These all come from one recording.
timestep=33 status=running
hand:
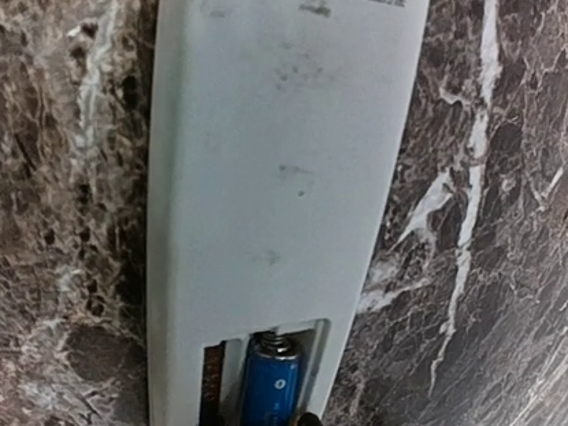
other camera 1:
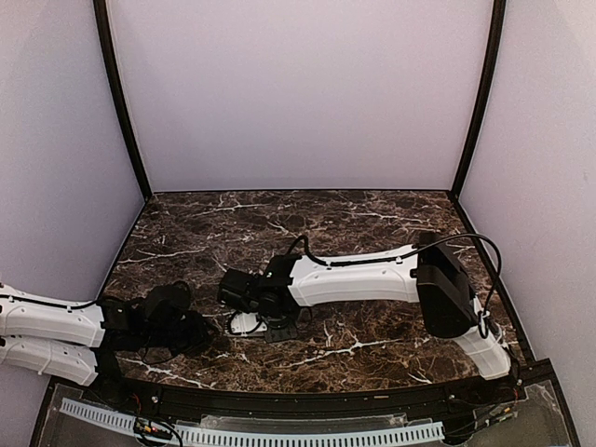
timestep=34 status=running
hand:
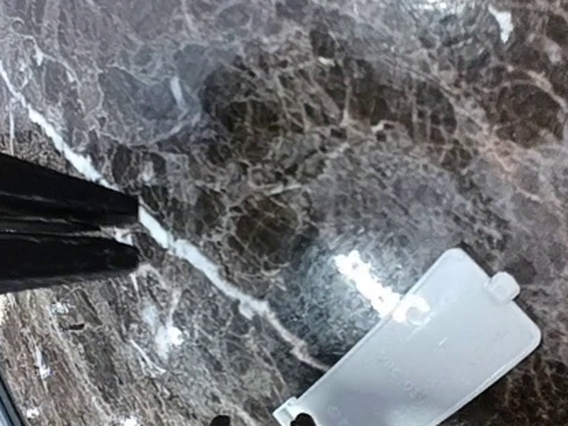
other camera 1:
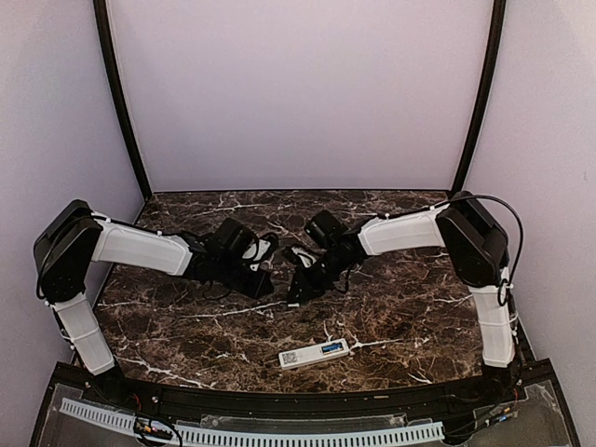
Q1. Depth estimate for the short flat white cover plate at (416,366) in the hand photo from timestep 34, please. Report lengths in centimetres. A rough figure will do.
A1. 9 cm

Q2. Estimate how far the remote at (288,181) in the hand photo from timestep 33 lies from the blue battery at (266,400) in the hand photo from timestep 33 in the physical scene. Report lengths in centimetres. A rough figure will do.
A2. 5 cm

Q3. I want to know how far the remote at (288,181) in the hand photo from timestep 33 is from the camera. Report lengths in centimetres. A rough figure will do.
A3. 6 cm

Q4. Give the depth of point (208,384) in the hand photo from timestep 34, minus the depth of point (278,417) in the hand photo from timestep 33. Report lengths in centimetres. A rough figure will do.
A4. 4 cm

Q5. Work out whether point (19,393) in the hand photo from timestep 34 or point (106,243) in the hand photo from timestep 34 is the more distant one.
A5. point (19,393) in the hand photo from timestep 34

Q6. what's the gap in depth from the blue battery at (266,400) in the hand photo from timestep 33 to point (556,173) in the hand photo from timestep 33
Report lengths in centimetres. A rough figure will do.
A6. 4 cm

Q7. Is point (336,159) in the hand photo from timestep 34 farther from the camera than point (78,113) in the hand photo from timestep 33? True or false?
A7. true

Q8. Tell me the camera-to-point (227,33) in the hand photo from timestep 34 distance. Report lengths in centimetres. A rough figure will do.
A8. 10 cm

